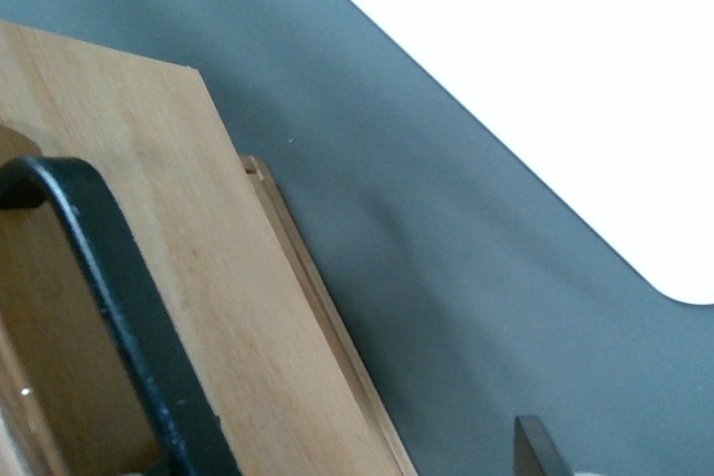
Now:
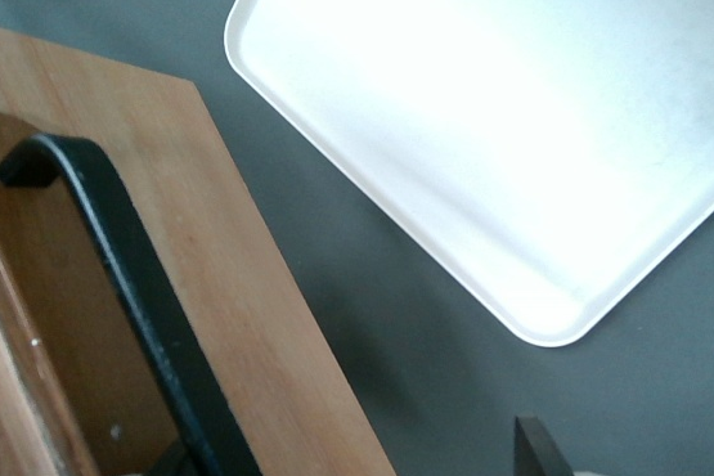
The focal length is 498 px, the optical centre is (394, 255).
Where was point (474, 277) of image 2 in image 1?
[608, 223]
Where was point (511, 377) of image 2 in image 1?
[641, 338]
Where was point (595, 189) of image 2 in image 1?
out of view
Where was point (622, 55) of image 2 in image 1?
out of view
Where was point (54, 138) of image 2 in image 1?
moved
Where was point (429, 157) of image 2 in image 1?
[566, 81]
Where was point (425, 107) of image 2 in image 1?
[566, 20]
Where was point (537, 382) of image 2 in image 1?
[672, 345]
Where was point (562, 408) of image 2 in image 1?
[701, 374]
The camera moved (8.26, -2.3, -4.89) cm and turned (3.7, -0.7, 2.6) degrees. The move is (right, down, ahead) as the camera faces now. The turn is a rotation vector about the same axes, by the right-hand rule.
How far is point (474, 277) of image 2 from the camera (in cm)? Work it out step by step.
In image 1: (608, 223)
Lens distortion: small
With the camera's turn undone = (608, 223) rotated by (-3.7, 0.7, -2.6) degrees = (614, 245)
Parallax in x = 614 - 474 = 140 px
Pixels from centre = 614 - 394 = 220 px
Depth = (focal length * move right - pixels from centre * move ahead) / parallax = (498 * 8.26 - 220 * (-4.89)) / 140 = (4113.48 - (-1075.8)) / 140 = 5189.28 / 140 = 37.1 cm
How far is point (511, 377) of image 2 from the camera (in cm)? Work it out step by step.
In image 1: (641, 338)
Lens distortion: small
With the camera's turn undone = (641, 338) rotated by (-3.7, 0.7, -2.6) degrees = (656, 360)
Parallax in x = 656 - 511 = 145 px
Pixels from centre = 656 - 394 = 262 px
Depth = (focal length * move right - pixels from centre * move ahead) / parallax = (498 * 8.26 - 262 * (-4.89)) / 145 = (4113.48 - (-1281.18)) / 145 = 5394.66 / 145 = 37.2 cm
